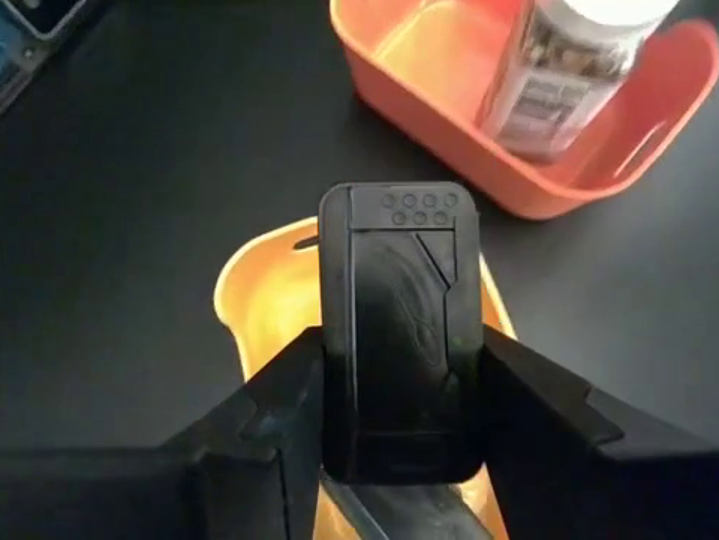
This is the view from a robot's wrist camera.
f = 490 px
Of the surface at (288, 480) and the surface at (360, 266), the camera is closer to the surface at (288, 480).
Measured from the camera, the surface at (289, 122) is 28.9 cm away.
The distance between the camera and the surface at (45, 330) comes out to 25.9 cm.
Along the camera's viewing axis, the surface at (140, 165) is 28.2 cm out.
The surface at (646, 45) sits 25.1 cm from the camera.
